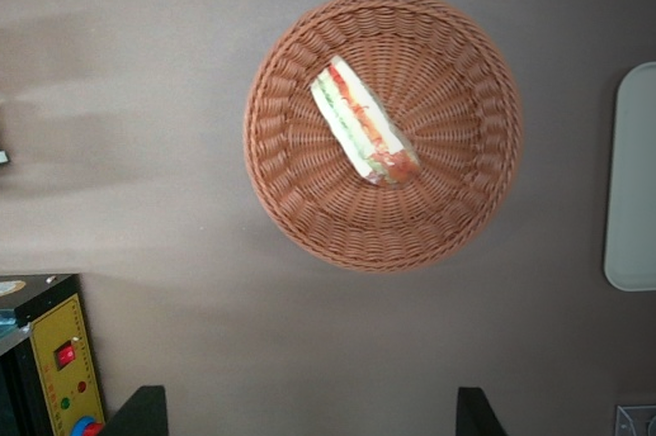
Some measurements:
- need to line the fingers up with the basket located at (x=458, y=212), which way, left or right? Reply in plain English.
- It's right for the basket located at (x=458, y=212).
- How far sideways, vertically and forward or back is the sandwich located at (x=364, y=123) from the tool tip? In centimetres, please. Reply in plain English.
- The fingertips need to go 2.6 cm to the right, 10.8 cm up and 32.4 cm forward.
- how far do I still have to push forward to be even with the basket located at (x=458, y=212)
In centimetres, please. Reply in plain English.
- Approximately 40.4 cm.
